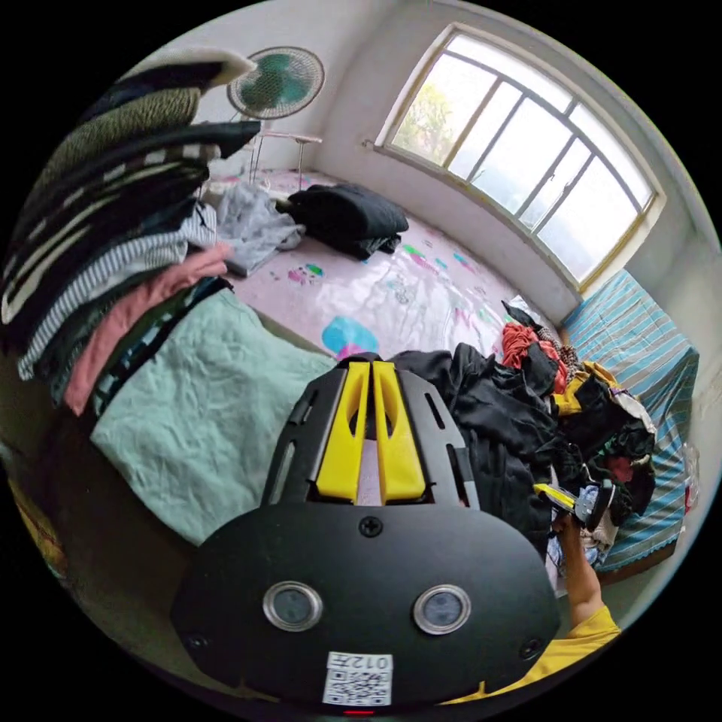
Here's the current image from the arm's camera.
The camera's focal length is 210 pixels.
Query: Give me the depth of point (235, 380). [cm]
Result: Point (235, 380) sits about 28.7cm away.
Query: How far is point (447, 269) from where the picture was taken, in cm?
Result: The camera is 113.4cm from point (447, 269).
Query: So how far away from us is point (511, 392) in this picture, in cm?
Result: I'd estimate 65.9cm.
Query: Now find how far point (447, 269) is from point (420, 273). [cm]
Result: ~32.6cm
